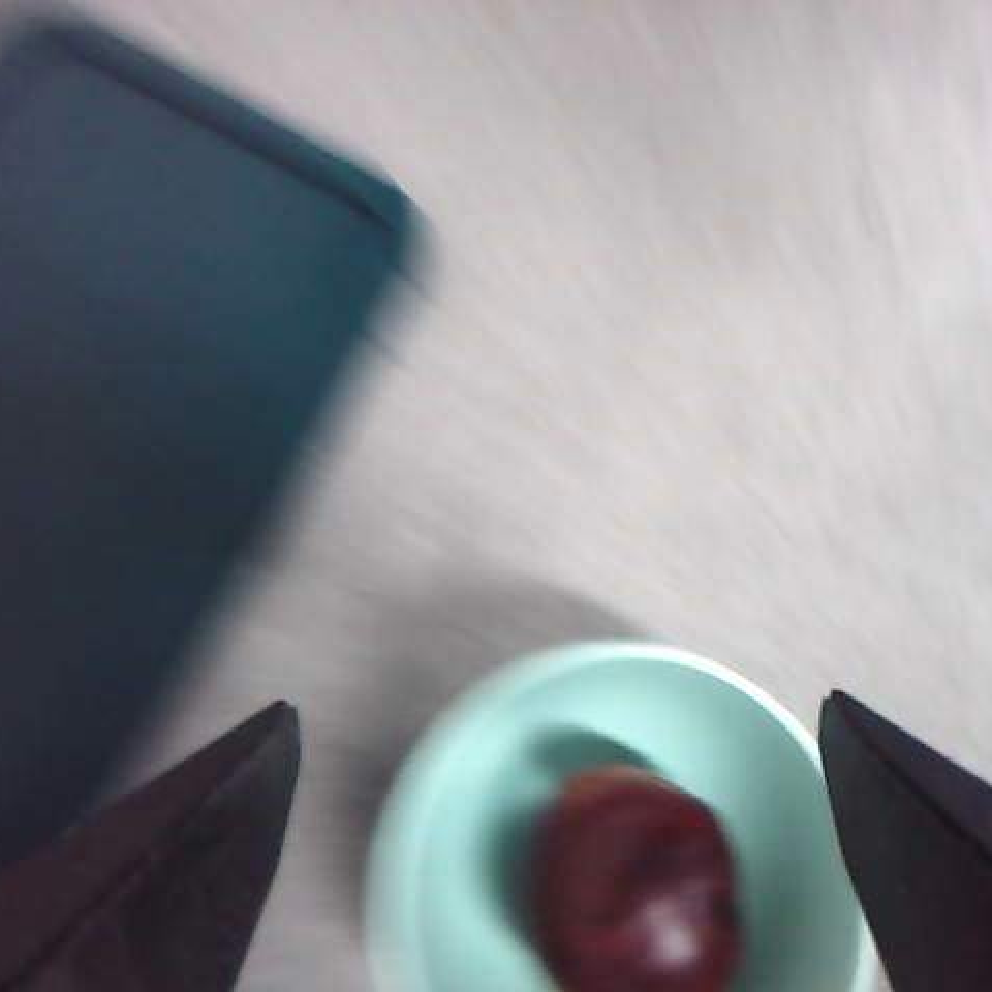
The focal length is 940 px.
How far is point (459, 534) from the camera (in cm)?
29.4
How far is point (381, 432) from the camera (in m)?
0.297
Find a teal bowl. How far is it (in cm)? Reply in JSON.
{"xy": [573, 707], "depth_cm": 27.0}
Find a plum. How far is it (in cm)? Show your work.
Position in the image: (633, 873)
Opposite edges: (530, 878), (734, 878)
Size in the image = 734 - 530 = 204 px
Physical size ~ 5.1 cm
Depth = focal length * physical size / size in the image = 940 * 5.1 / 204 = 23.5 cm
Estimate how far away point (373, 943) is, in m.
0.265
